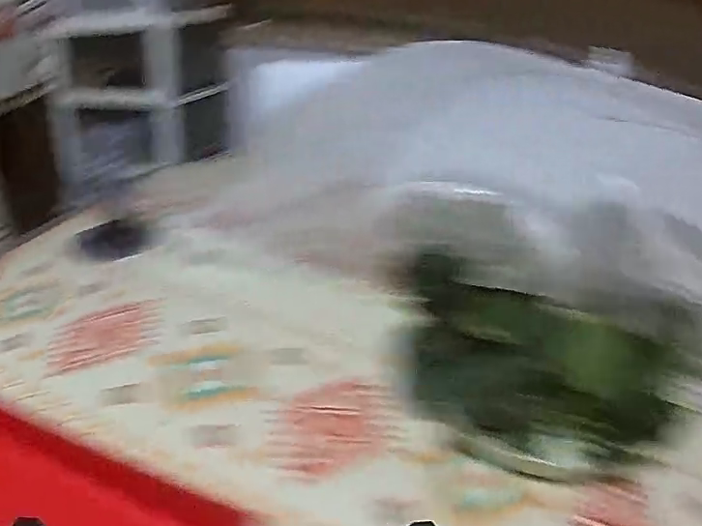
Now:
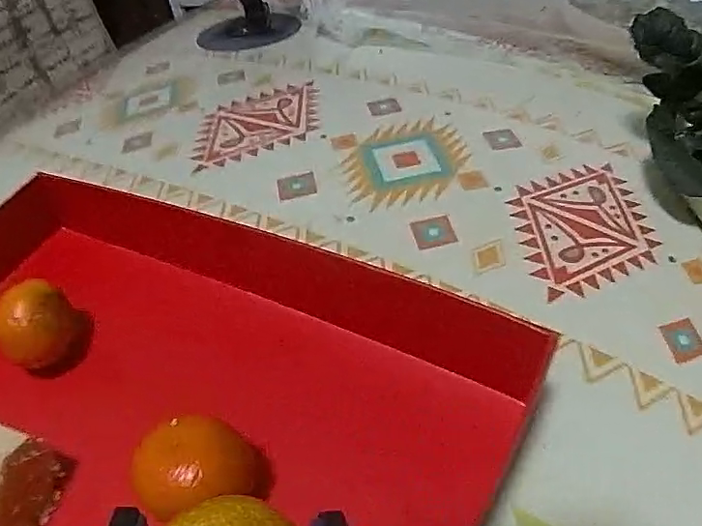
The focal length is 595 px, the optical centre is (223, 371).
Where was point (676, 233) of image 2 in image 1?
[418, 428]
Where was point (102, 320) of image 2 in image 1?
out of view
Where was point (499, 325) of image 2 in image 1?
[228, 509]
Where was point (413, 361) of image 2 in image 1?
out of view
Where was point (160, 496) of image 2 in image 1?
out of view
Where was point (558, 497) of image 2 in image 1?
out of view
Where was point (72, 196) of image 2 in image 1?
out of view
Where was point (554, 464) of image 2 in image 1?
out of view
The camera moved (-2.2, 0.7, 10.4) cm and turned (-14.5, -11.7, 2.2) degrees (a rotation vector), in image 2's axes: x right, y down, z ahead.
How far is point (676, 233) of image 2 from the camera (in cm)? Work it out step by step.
Match in image 1: (418, 428)
Lens distortion: too large to triangulate
Depth ≈ 20.4 cm
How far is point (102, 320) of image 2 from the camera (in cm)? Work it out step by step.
Match in image 1: out of view, so can't triangulate
Depth ≈ 23.6 cm
